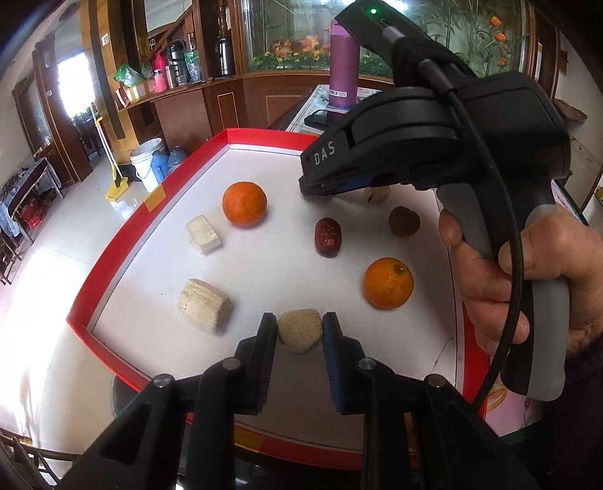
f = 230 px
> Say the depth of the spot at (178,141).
It's about 1304 millimeters away.
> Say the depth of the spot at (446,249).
It's about 171 millimeters away.
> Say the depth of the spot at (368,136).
It's about 65 millimeters away.
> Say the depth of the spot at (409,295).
It's about 124 millimeters away.
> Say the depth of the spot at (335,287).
It's about 146 millimeters away.
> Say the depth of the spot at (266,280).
It's about 147 millimeters away.
